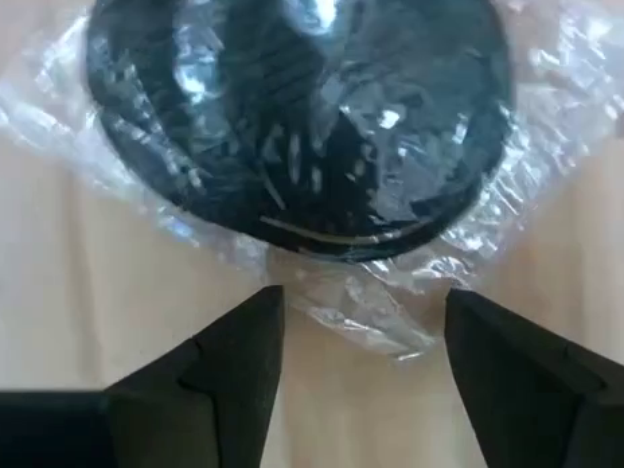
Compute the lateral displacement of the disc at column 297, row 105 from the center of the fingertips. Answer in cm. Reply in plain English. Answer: In the left-right direction, the disc at column 297, row 105 is displaced from the claw by 1.6cm left.
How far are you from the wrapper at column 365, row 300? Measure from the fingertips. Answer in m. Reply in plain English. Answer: From the end effector fingertips to the wrapper at column 365, row 300 it is 0.006m.
